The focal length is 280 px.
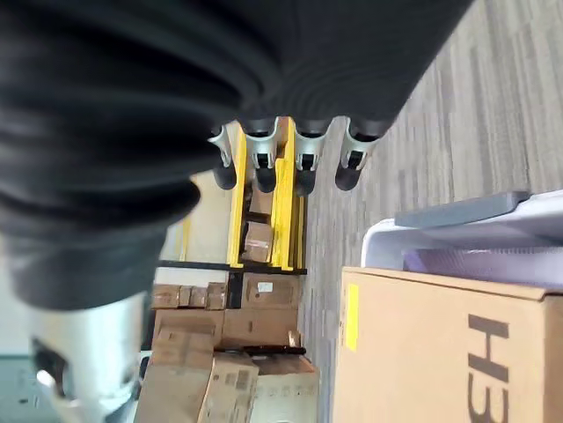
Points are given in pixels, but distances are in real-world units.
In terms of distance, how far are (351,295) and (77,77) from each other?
1.498 feet

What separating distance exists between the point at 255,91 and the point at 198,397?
1.566 metres

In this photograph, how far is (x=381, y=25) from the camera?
64 millimetres

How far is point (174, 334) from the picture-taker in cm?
156.8

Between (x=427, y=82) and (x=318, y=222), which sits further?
(x=318, y=222)

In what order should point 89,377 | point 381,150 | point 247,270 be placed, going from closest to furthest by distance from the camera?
point 89,377
point 381,150
point 247,270

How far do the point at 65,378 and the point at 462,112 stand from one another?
107.8 cm

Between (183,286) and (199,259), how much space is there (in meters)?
0.210

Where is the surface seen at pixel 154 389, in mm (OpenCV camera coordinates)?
(-531, 778, 1325)

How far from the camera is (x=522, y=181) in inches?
26.28

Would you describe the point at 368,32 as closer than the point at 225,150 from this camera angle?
Yes

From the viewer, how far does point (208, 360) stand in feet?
4.684

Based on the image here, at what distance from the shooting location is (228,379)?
133.5cm

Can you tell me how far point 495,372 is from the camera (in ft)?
0.693

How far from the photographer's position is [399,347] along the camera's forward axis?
32.3cm

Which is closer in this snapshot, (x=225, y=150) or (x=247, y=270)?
(x=225, y=150)

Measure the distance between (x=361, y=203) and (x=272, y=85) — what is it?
1358 millimetres

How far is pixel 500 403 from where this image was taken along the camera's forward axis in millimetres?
206

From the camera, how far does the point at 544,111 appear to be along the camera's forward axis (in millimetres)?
631

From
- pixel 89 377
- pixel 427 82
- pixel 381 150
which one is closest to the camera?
pixel 89 377

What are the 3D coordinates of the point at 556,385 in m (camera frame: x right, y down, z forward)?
(0.193, 0.107, 0.182)

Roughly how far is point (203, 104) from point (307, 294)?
196.3 centimetres

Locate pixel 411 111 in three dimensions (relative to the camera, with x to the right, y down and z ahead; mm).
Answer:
(547, -429, 1070)
